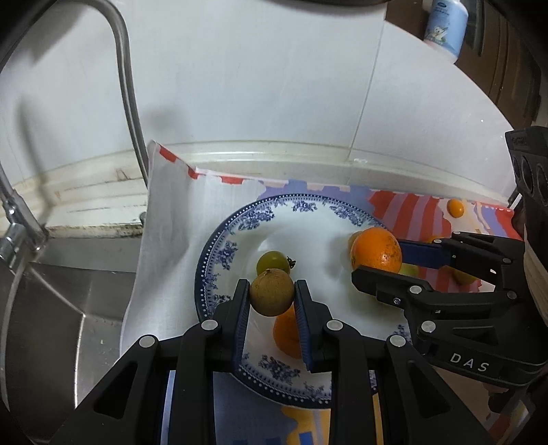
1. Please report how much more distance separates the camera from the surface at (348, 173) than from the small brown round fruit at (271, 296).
6.2 in.
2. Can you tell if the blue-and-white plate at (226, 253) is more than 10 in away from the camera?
No.
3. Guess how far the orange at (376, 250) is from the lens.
4.9 in.
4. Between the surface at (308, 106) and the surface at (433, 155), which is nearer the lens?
The surface at (308, 106).
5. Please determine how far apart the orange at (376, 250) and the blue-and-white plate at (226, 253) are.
4.9 in.
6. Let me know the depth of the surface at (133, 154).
8.3 in.
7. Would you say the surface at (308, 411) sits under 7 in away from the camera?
Yes.
